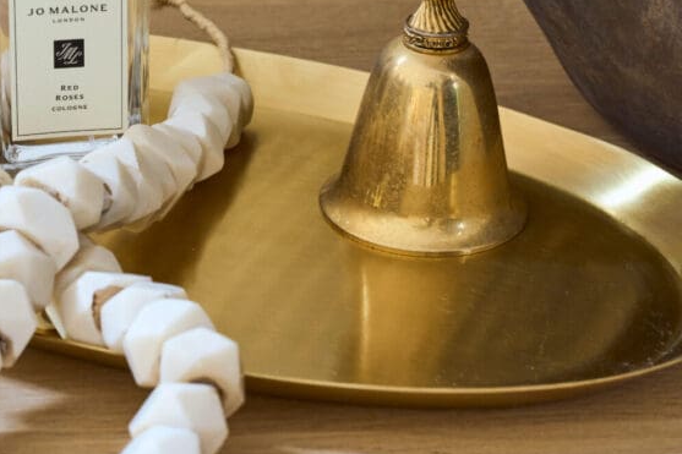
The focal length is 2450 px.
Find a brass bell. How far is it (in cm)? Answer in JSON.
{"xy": [429, 116], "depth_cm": 81.8}
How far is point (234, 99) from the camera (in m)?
0.889
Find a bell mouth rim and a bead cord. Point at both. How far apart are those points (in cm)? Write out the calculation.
Bell mouth rim: at (442, 247), depth: about 82.2 cm
Bead cord: at (80, 302), depth: about 75.1 cm
Difference in the image plane: about 11.7 cm
Depth difference = 82.2 - 75.1 = 7.1 cm
Total distance = sqrt(difference in the image plane^2 + depth difference^2) = sqrt(11.7^2 + 7.1^2) = 13.7 cm
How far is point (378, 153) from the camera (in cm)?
82.8
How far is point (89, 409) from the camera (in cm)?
75.5
